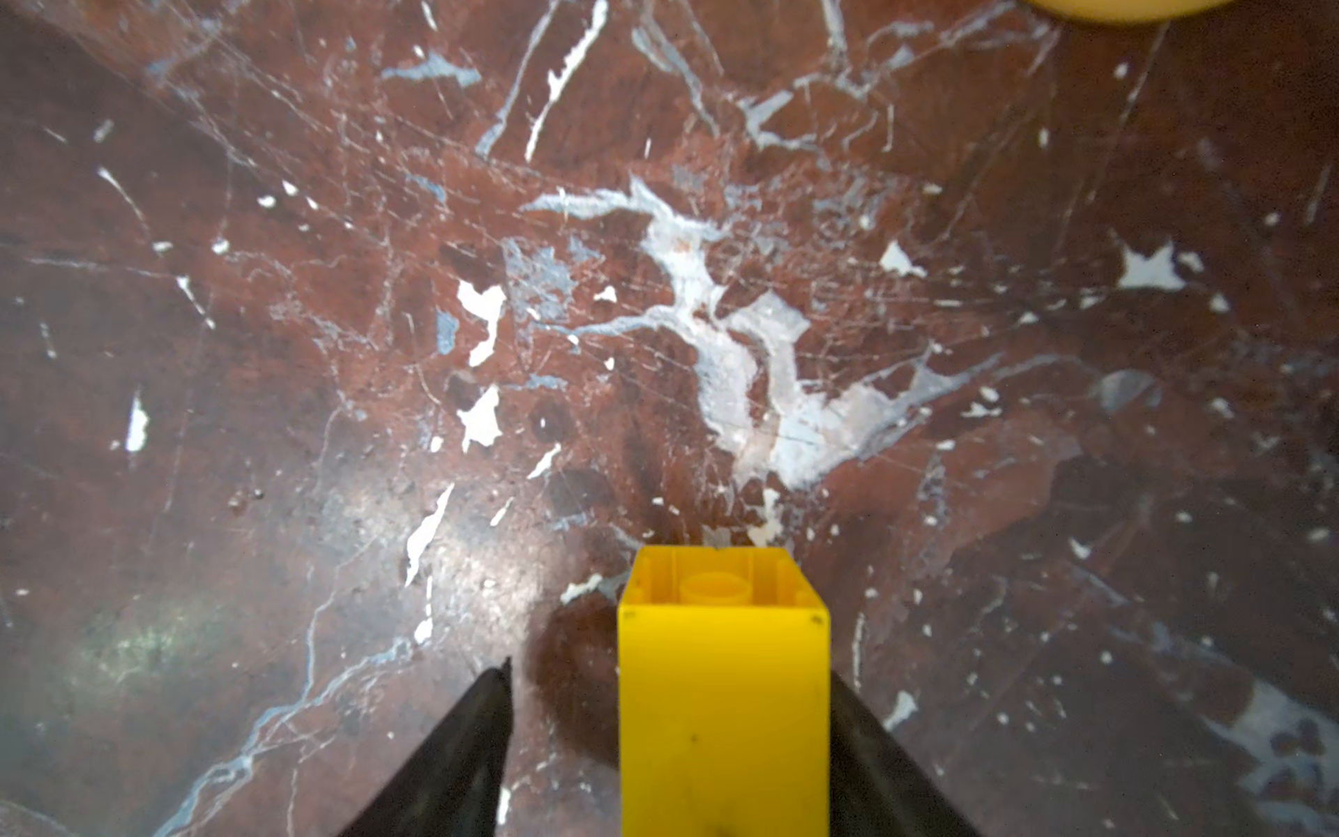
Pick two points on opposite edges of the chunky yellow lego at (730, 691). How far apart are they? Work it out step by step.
True size ≈ 3.2 cm
Edge pixels: (619, 691), (828, 691)
Apparent size = 828 − 619 = 209 px
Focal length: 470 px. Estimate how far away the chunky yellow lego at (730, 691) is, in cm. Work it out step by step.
Distance from the camera = focal length × true size ÷ apparent size = 470 × 3.2 ÷ 209 = 7.2 cm
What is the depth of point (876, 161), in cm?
9.8
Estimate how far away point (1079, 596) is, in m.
0.098
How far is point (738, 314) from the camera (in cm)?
10.1
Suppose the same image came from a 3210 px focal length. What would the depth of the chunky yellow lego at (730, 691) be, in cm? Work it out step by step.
Distance from the camera = focal length × true size ÷ apparent size = 3210 × 3.2 ÷ 209 = 49.1 cm
